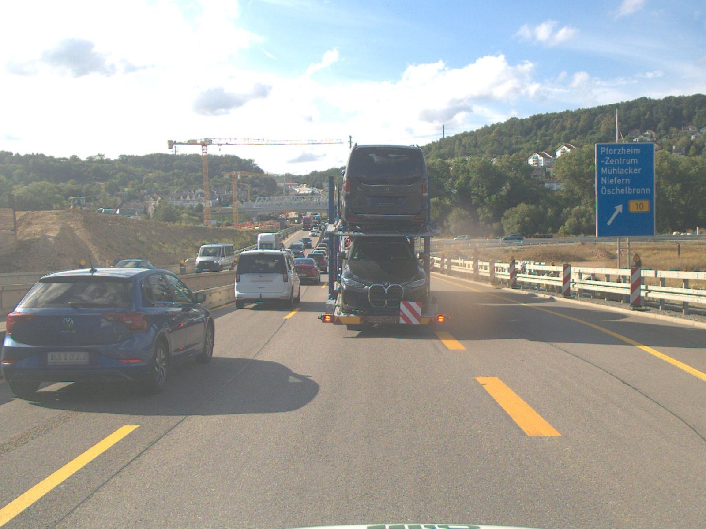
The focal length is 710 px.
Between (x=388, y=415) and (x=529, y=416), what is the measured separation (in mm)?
1410

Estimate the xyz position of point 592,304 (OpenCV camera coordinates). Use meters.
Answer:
(7.68, 1.24, 22.51)

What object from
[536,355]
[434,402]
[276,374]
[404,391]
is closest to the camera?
[434,402]

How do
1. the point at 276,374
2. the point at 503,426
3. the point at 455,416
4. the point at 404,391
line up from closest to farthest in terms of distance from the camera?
the point at 503,426, the point at 455,416, the point at 404,391, the point at 276,374

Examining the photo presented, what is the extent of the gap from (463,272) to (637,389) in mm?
40108

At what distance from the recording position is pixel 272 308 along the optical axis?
2331 centimetres

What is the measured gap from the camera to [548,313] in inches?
778

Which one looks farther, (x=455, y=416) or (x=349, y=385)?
(x=349, y=385)

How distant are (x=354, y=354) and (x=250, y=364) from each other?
175 centimetres

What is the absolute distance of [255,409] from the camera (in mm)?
7527

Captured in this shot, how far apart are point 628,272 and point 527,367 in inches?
437

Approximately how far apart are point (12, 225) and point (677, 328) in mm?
51251

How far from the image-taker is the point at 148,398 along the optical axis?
7.97 metres

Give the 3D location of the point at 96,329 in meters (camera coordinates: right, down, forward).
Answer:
(-2.70, 0.66, 7.66)

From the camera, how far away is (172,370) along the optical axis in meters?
9.59

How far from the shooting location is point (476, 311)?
20383mm

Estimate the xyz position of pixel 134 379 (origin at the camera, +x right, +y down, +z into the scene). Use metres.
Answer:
(-2.31, 1.16, 7.68)

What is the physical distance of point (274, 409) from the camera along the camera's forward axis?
7.67 meters

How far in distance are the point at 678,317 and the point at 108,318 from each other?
13.8 meters

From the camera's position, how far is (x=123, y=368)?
7751mm

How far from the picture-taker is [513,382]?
894 cm

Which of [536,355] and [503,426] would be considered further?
[536,355]
